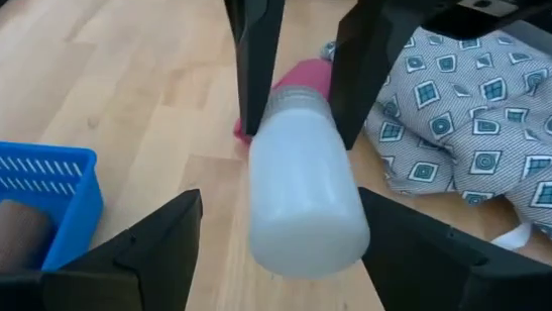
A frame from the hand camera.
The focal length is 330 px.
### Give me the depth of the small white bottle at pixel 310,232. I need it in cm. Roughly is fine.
8 cm

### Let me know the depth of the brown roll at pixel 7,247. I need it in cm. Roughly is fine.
20 cm

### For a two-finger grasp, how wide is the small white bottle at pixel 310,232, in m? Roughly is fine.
0.03 m

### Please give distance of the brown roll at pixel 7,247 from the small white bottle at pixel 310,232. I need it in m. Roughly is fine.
0.20 m

